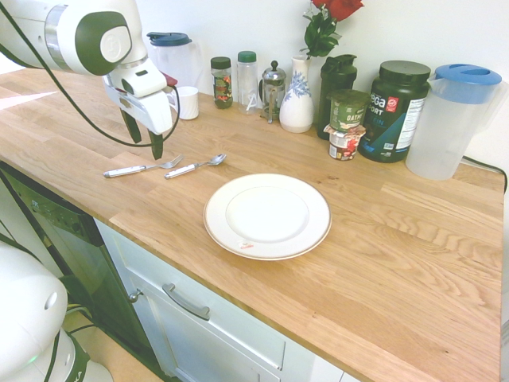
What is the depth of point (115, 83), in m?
0.565
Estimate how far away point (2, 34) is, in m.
0.435
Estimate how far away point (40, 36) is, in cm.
43.7
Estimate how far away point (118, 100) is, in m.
0.656
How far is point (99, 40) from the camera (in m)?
0.441
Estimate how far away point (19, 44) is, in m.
0.449
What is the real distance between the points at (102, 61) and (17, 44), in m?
0.119
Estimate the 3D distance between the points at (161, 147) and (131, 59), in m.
0.195
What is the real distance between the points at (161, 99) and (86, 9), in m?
0.174
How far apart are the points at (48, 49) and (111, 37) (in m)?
0.088
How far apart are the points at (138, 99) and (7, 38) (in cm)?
19.1
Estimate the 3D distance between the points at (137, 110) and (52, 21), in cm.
20.1
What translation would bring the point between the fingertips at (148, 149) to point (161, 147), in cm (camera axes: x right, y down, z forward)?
4.3, 0.2, -4.1
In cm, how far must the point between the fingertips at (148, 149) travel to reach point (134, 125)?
6.1
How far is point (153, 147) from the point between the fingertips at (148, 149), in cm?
6.4
